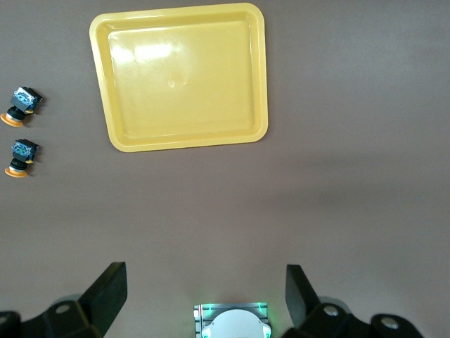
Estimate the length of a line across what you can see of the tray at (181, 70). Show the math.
Physical span ≈ 33.2 cm
Edge pixels: (99, 84), (265, 70)
Apparent span = √((265 - 99)² + (84 - 70)²) = 167 px
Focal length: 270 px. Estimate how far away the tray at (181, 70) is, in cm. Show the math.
Depth = focal length · physical span / apparent span = 270 · 33.2 / 167 = 53.7 cm
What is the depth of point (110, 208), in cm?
64.3
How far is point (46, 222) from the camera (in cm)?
64.9
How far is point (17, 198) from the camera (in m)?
0.631
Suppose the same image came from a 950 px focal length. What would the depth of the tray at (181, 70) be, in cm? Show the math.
Depth = focal length · physical span / apparent span = 950 · 33.2 / 167 = 188.9 cm
